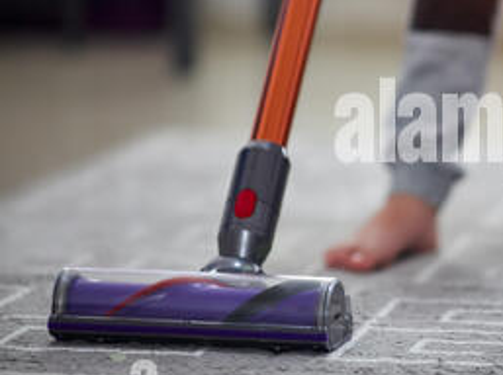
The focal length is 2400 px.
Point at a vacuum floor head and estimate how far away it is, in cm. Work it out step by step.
Location: (202, 307)
Edge pixels: (53, 303), (351, 315)
Size in the image = √((351 − 53)² + (315 − 303)²) = 298 px
Physical size ≈ 24.5 cm
Depth = focal length × physical size ÷ size in the image = 2400 × 24.5 ÷ 298 = 197.3 cm
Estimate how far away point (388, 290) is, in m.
2.25
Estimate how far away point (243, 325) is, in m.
1.97
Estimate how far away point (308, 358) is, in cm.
198.0
